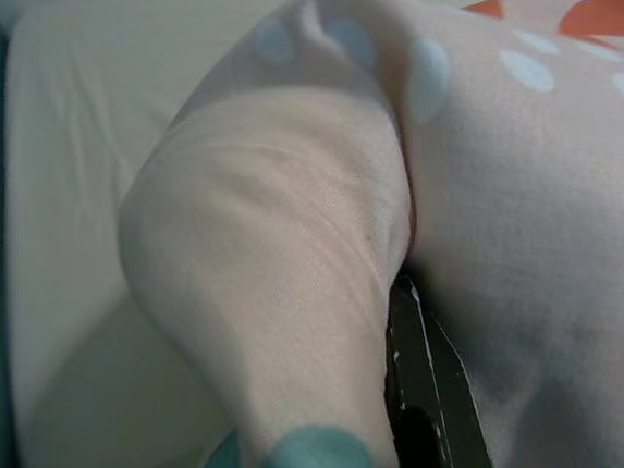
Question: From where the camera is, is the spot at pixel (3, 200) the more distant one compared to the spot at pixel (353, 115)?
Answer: Yes

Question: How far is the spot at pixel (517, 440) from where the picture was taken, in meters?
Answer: Around 0.080 m

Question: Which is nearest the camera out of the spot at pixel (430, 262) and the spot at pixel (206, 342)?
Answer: The spot at pixel (206, 342)

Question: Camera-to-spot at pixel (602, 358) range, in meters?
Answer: Around 0.073 m

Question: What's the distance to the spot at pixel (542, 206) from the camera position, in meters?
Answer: Around 0.078 m

